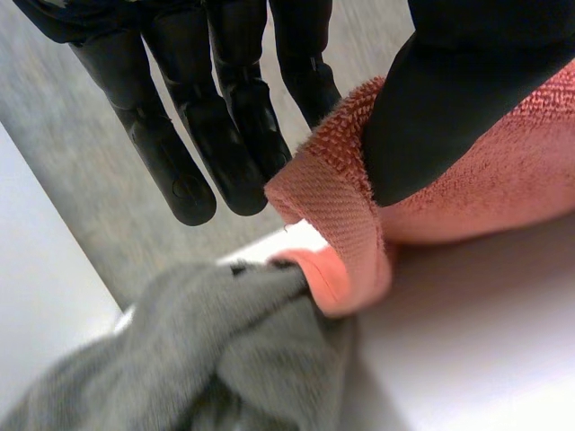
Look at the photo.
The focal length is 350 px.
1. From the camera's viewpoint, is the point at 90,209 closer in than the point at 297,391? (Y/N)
N.
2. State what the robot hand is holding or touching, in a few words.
A reddish-pink towel
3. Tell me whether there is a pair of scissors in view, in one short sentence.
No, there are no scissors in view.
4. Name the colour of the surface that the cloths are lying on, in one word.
White
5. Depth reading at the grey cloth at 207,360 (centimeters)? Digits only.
23.9
